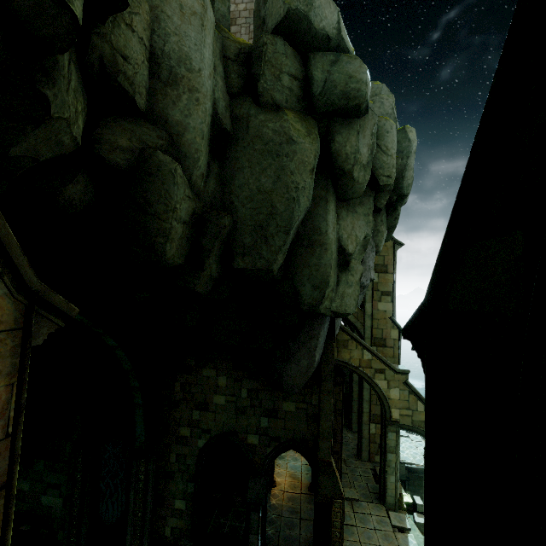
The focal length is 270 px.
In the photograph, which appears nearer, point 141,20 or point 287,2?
point 141,20

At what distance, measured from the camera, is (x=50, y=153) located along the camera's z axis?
4.73 metres

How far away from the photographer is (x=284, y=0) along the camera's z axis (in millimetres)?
8570

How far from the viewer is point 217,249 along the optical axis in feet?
27.6

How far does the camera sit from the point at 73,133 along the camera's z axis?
4797mm

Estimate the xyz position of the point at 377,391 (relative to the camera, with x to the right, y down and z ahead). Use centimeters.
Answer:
(597, 675, 1559)

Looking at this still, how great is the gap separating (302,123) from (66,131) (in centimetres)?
672

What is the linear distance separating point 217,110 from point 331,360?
10.5m

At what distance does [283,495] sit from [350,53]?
21.3 meters

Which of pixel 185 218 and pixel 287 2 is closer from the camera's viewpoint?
pixel 185 218

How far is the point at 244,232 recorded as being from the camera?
8.92 m

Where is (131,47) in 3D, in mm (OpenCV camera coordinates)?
(-2909, -4649, 5625)

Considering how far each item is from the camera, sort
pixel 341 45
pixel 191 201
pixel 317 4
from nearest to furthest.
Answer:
pixel 191 201 → pixel 317 4 → pixel 341 45

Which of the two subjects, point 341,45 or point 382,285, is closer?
point 341,45

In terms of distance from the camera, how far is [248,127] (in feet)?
27.8

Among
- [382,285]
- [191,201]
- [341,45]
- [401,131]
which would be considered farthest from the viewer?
[382,285]

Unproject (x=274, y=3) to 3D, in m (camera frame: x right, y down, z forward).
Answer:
(0.04, -8.81, 8.94)

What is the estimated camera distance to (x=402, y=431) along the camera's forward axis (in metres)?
24.0

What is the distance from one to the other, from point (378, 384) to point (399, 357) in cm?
510

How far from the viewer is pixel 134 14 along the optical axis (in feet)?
18.5

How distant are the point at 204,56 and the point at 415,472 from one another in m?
25.6

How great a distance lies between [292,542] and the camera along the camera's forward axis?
12.7 m

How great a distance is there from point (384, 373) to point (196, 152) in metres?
14.8
